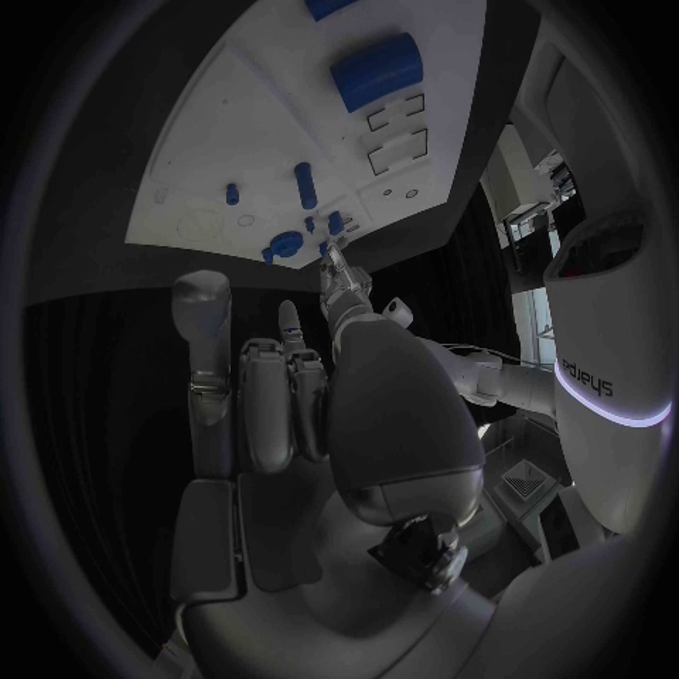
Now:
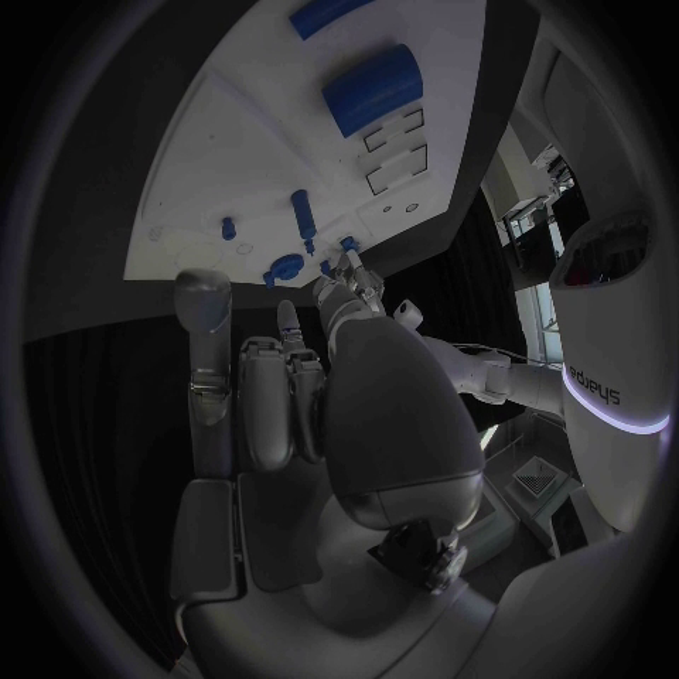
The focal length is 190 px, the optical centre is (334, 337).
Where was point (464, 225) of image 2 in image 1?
[464, 224]
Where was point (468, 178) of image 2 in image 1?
[468, 170]
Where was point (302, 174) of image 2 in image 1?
[306, 148]
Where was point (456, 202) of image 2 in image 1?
[455, 194]
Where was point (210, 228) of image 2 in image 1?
[214, 193]
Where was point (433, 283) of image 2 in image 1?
[431, 279]
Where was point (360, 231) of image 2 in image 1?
[360, 213]
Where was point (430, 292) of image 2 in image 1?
[427, 287]
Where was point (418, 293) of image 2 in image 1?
[415, 287]
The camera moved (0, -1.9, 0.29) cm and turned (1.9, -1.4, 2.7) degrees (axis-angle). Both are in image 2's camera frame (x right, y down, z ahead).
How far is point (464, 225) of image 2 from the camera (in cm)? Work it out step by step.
In image 1: (464, 224)
Lens distortion: too large to triangulate
Estimated depth ≈ 114.3 cm
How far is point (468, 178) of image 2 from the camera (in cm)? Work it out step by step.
In image 1: (468, 170)
Lens distortion: too large to triangulate
Estimated depth ≈ 21.8 cm
